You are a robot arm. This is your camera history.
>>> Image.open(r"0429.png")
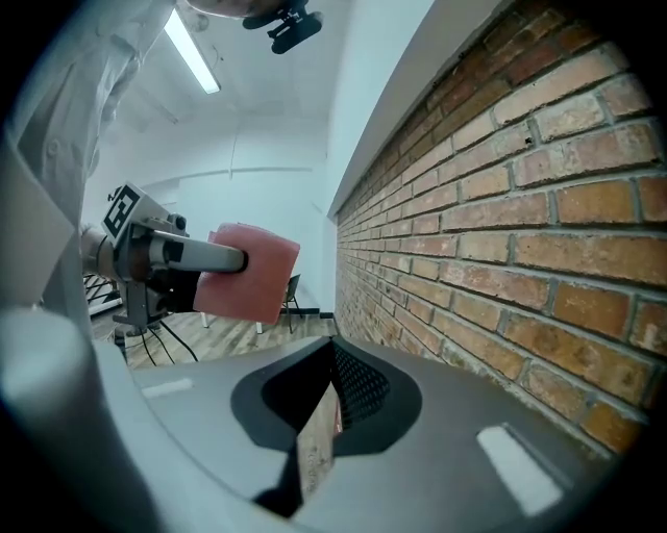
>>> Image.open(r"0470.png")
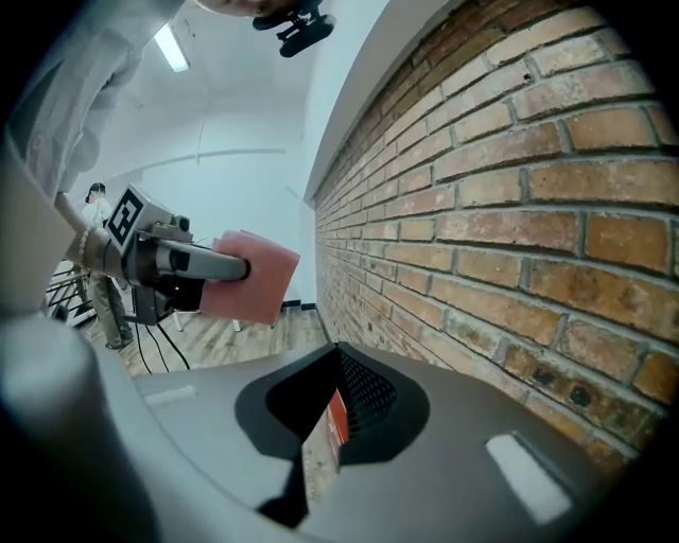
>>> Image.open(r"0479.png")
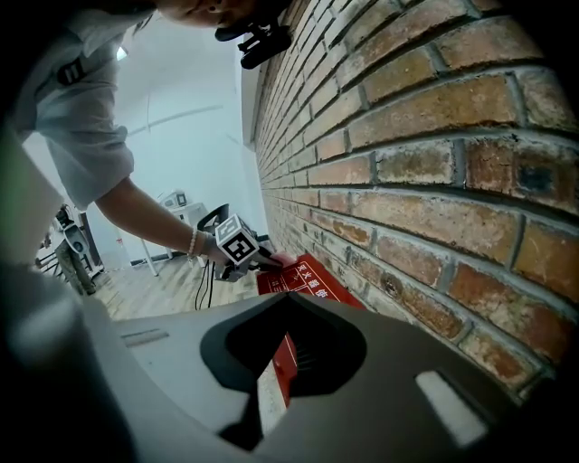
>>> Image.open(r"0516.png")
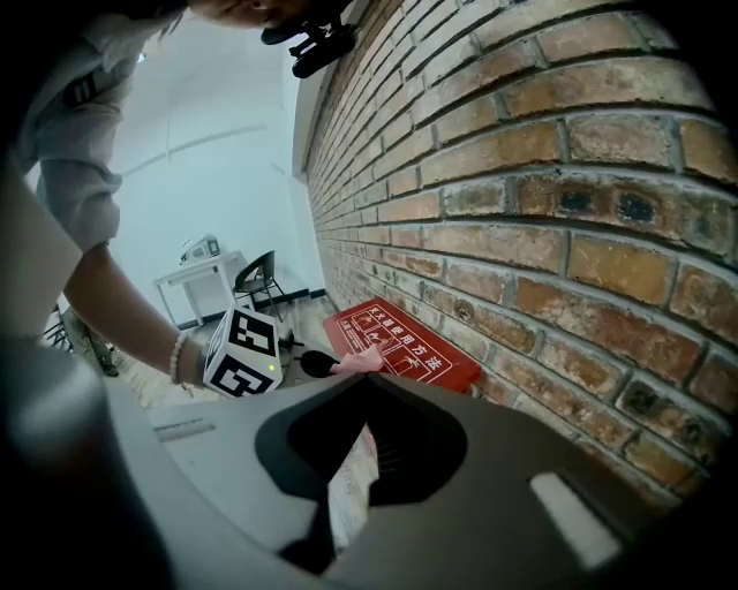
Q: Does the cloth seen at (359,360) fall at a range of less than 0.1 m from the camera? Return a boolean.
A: false
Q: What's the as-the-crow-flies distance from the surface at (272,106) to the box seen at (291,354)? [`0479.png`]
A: 0.94 m
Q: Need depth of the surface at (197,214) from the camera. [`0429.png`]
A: 1.99 m
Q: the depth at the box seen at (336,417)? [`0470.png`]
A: 0.35 m
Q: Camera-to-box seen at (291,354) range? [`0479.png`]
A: 0.18 m
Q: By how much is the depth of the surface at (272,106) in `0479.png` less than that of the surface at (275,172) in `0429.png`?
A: 1.49 m
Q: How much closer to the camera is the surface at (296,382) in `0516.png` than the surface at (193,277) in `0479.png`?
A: 1.16 m
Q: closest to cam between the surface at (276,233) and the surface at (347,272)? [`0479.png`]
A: the surface at (347,272)
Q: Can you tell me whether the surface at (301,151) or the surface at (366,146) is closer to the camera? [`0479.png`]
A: the surface at (366,146)
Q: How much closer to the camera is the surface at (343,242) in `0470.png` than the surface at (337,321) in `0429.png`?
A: 1.02 m
